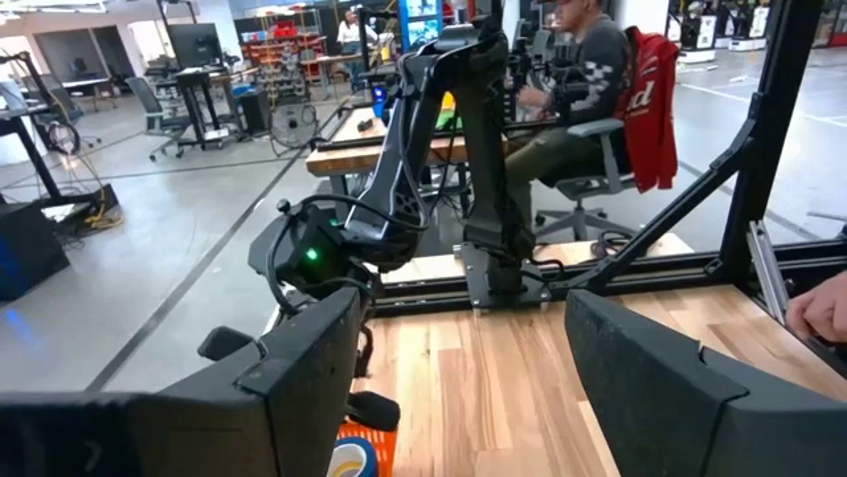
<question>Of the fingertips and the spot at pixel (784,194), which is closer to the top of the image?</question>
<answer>the spot at pixel (784,194)</answer>
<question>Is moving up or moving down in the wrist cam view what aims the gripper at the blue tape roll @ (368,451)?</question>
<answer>down</answer>
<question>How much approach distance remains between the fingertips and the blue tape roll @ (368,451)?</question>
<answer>231 millimeters</answer>
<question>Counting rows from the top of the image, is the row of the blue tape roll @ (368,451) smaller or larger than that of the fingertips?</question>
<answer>larger</answer>
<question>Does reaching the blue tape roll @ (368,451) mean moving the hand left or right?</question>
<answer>left</answer>
